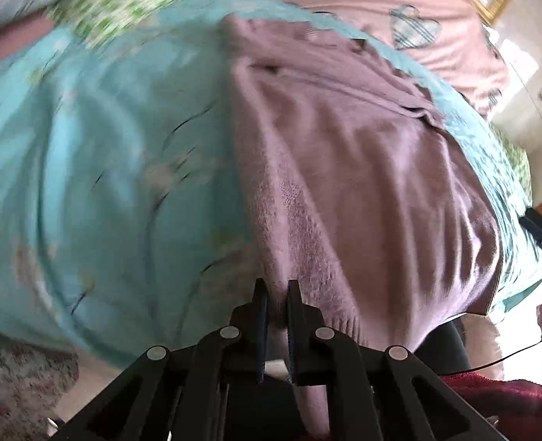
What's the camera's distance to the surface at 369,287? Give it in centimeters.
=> The camera is 19.0cm from the surface at 369,287.
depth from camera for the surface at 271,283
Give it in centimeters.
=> The surface at 271,283 sits about 11.8cm away.
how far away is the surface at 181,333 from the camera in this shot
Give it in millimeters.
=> 138mm from the camera.
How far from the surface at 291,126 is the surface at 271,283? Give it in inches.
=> About 7.1in, straight-line.
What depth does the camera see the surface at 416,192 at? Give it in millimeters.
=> 249mm from the camera.
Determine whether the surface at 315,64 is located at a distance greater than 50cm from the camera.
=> no
